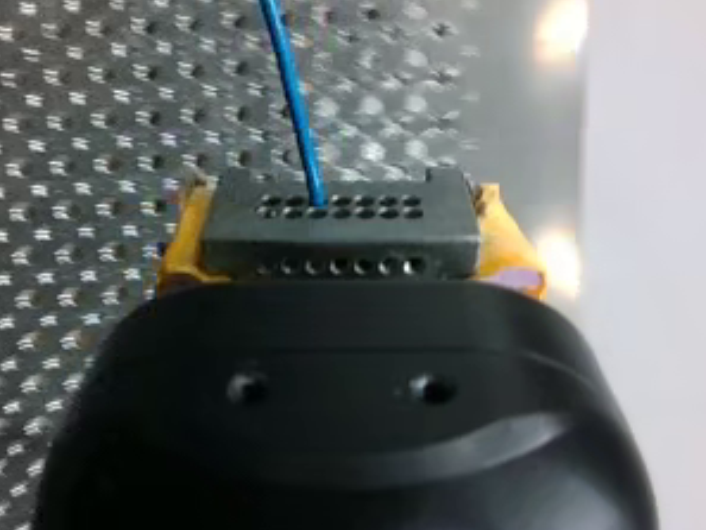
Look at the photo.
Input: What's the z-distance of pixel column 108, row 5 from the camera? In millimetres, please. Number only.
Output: 312
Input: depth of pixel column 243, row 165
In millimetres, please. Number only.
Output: 320
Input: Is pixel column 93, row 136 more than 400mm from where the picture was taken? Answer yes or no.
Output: no
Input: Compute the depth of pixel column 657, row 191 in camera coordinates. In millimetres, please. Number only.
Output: 332
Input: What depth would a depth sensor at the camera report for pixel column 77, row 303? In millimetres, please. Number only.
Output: 323
